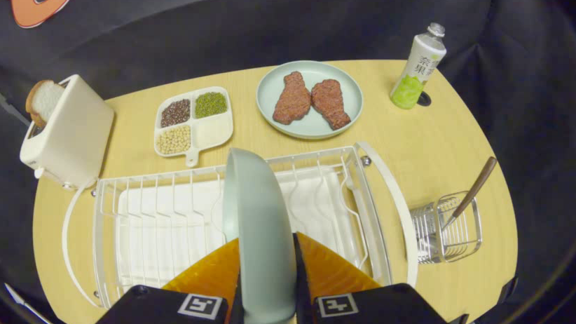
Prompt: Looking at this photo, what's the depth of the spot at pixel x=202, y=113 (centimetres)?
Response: 41.1 cm

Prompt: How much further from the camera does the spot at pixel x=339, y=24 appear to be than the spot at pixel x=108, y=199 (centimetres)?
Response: 17.2 cm

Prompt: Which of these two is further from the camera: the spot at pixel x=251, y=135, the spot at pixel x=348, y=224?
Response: the spot at pixel x=251, y=135

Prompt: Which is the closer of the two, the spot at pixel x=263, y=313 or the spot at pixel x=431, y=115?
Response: the spot at pixel x=263, y=313

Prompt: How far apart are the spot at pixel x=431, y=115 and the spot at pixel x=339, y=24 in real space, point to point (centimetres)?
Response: 36.7 cm

